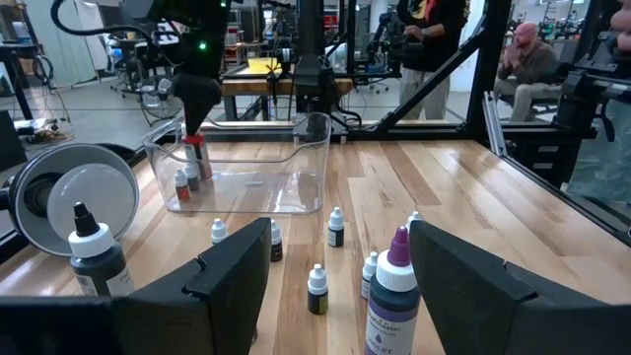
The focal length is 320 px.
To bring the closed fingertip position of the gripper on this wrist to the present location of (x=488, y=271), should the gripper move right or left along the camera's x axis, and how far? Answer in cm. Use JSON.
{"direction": "right", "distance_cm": 2.7}

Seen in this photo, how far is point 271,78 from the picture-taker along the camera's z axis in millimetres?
2089

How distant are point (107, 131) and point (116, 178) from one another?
3.366 m

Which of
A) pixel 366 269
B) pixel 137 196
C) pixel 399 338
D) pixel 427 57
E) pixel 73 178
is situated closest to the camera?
pixel 399 338

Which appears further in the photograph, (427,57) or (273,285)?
(427,57)

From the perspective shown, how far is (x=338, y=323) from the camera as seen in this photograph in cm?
27.8

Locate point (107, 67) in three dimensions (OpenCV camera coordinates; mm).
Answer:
(-2691, -1449, 4051)

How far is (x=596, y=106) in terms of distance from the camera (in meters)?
0.819

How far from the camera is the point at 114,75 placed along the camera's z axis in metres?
4.142

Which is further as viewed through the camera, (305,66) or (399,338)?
(305,66)

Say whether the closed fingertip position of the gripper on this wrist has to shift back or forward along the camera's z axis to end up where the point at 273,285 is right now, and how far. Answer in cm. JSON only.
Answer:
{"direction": "forward", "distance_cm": 21.2}

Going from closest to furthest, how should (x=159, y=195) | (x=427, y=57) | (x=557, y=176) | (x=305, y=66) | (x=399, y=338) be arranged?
1. (x=399, y=338)
2. (x=159, y=195)
3. (x=305, y=66)
4. (x=557, y=176)
5. (x=427, y=57)

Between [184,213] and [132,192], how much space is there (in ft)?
0.238

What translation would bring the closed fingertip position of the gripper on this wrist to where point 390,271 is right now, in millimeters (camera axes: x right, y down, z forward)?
(30, 31, 66)

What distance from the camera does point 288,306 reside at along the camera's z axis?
29.7 centimetres

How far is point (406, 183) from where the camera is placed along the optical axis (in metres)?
0.537

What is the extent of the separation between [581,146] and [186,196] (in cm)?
105.2

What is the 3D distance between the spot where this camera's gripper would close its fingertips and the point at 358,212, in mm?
347

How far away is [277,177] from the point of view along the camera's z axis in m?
0.423

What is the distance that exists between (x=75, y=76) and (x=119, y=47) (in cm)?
63.4

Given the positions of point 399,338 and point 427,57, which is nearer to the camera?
point 399,338

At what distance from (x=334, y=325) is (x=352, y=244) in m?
0.122

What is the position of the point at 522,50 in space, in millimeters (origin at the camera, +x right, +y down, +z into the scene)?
(1821, -1157, 2817)

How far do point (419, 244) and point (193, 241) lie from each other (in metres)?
0.350

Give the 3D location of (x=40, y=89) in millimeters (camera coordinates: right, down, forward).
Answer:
(-3170, -1045, 3614)

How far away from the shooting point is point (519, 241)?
1.262 feet

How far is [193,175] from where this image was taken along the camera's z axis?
424mm
